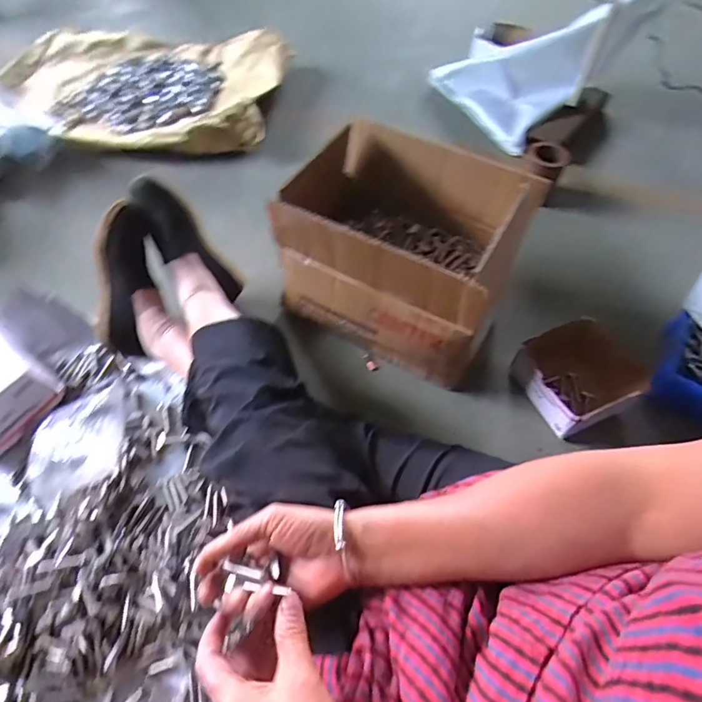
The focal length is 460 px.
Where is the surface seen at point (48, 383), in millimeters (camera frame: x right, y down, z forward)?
(-474, 50, 719)

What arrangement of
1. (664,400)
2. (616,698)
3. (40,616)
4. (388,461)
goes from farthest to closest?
(664,400) > (40,616) > (388,461) > (616,698)

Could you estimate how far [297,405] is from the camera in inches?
20.59

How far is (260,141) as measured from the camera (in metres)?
1.083

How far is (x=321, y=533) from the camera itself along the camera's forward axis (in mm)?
360

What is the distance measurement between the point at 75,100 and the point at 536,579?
148.2 cm

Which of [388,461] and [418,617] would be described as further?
[388,461]

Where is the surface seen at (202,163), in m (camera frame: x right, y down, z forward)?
(-0.351, -0.444, 1.087)

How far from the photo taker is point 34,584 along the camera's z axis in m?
0.561

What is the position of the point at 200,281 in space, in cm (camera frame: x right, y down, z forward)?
(-24.2, -11.1, 73.9)

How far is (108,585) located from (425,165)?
0.738m

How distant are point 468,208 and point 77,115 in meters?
1.055

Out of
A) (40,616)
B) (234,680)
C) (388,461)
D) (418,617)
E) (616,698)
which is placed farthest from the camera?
(40,616)

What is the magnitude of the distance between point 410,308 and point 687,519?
1.408 feet

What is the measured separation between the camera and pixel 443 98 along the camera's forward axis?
1.201 meters

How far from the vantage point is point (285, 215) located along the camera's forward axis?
25.10 inches

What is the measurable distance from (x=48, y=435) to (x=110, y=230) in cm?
32.7

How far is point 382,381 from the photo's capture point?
0.782 metres

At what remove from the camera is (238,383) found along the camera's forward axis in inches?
21.34

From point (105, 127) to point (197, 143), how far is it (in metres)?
0.316

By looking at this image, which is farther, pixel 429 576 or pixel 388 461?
pixel 388 461

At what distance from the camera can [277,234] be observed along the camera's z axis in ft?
2.268
